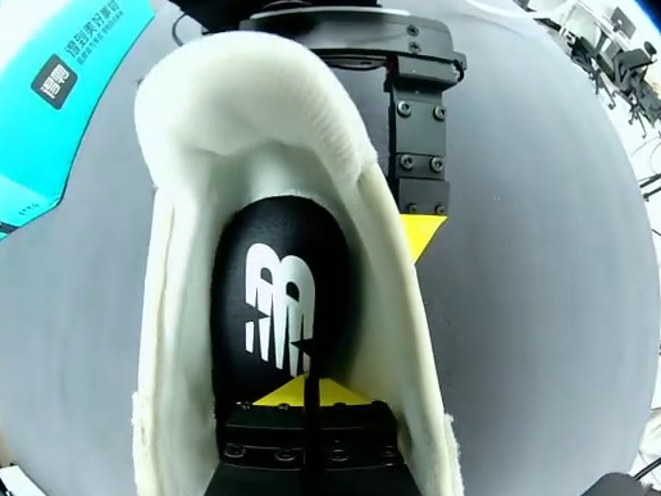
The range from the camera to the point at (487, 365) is 5.0 in.
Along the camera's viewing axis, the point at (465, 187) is 6.1 in out.
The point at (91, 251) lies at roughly 6.0 in from the camera.
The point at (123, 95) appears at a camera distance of 7.8 in.
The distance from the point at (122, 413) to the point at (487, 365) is 9.7 in.
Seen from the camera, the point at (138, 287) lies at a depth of 5.7 in.
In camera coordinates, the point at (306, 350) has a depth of 4.0 in.
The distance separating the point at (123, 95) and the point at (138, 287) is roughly 9.1 in.
